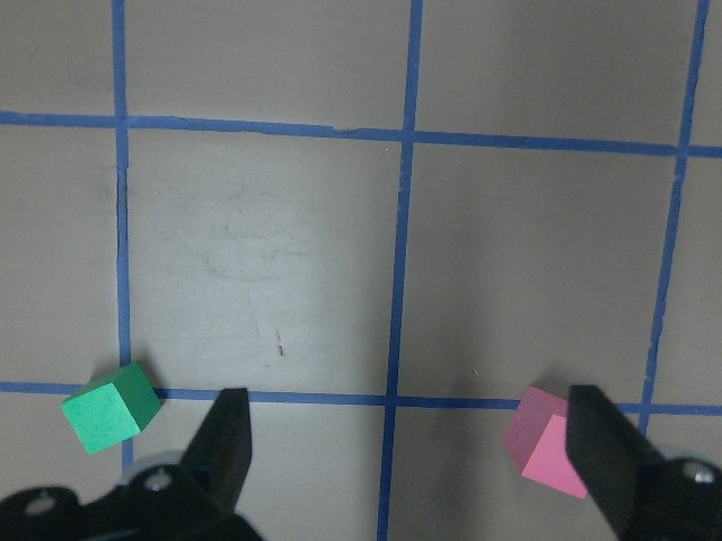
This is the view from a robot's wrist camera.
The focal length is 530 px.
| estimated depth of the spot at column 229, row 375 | 18.7 inches |
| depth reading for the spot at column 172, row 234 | 17.8 inches |
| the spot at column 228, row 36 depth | 16.8 inches |
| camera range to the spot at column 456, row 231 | 18.1 inches |
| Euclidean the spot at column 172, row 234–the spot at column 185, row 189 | 1.6 inches |
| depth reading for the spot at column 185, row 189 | 17.6 inches |
